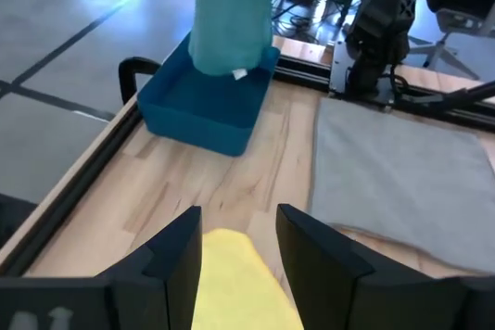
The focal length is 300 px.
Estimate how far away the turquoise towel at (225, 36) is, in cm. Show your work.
Physical span ≈ 14.1 cm
Edges: (191, 36), (272, 36)
Apparent span = 272 - 191 = 81 px
Depth = focal length × physical span / apparent span = 300 × 14.1 / 81 = 52.2 cm
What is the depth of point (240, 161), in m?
0.474
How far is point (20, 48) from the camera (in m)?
2.181
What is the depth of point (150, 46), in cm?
231.0
